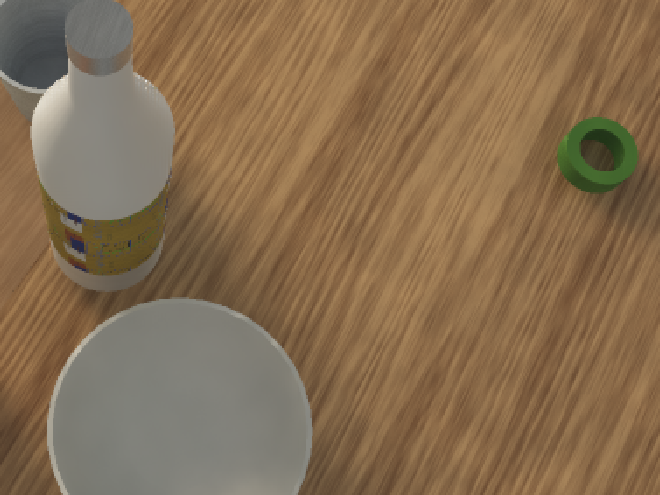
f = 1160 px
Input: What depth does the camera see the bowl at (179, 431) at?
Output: about 29.2 inches
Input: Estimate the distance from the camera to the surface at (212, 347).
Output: about 29.2 inches
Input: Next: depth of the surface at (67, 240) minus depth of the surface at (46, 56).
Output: about -4.9 inches
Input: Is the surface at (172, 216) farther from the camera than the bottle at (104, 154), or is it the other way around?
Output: the surface at (172, 216)
